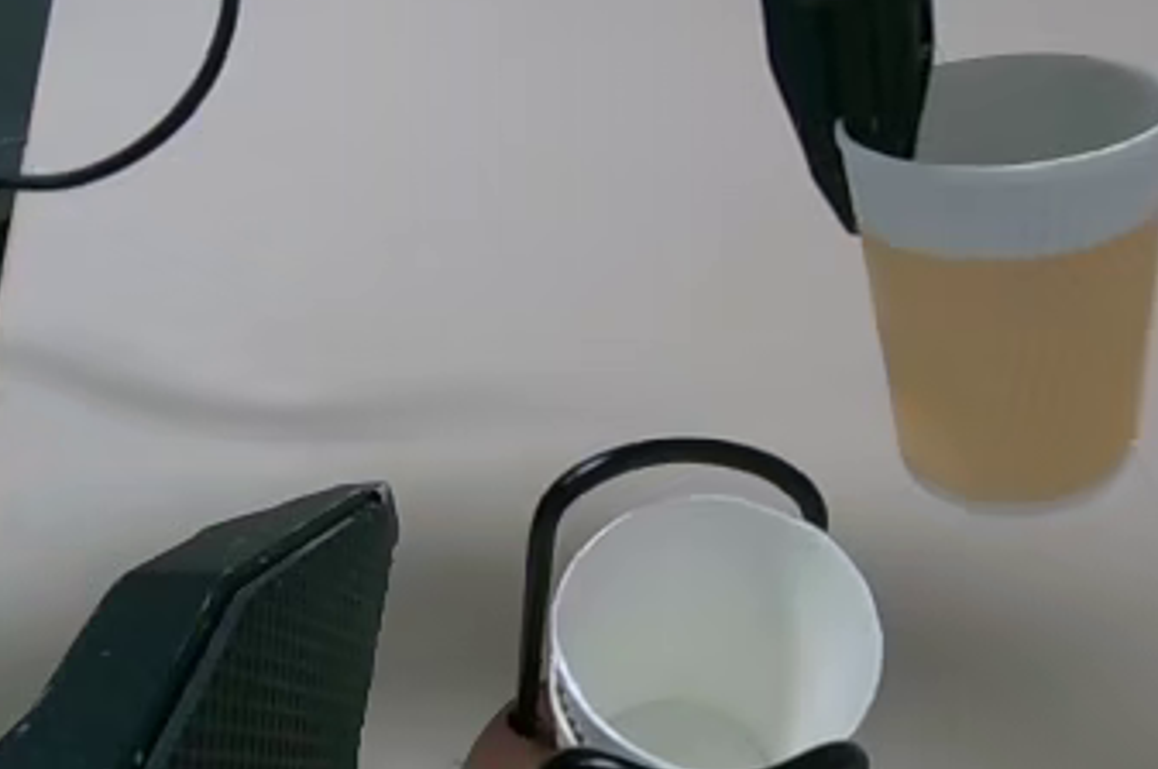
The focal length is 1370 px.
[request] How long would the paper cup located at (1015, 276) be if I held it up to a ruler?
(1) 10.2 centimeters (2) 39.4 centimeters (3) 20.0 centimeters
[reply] 1
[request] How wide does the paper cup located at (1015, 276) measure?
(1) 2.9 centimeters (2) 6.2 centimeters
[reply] 2
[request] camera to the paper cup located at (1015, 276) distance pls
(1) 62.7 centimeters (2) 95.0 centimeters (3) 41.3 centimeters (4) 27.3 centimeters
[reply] 4
